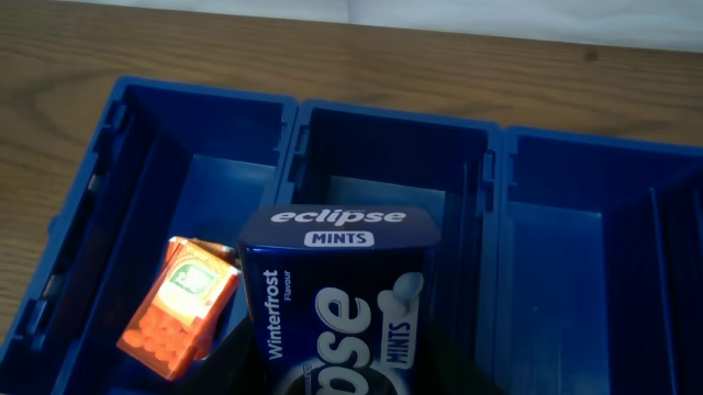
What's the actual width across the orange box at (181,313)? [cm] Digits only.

3.8

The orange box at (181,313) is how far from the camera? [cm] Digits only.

17.8

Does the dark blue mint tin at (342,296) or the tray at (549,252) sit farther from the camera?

tray

